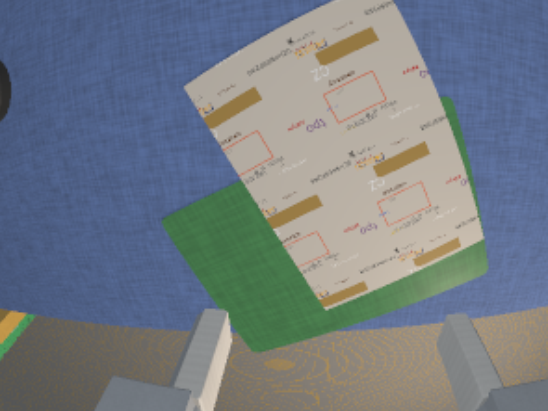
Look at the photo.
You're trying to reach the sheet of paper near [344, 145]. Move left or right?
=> From what I can see, right.
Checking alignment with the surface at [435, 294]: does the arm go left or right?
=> Looks like right.
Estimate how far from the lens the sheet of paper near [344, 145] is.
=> Its depth is about 30.4 centimetres.
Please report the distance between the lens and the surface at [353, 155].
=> 30.8 centimetres from the camera.
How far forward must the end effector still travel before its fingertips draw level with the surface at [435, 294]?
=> Around 24.5 centimetres forward.
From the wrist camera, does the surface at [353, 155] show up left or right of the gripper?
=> I'm going with right.
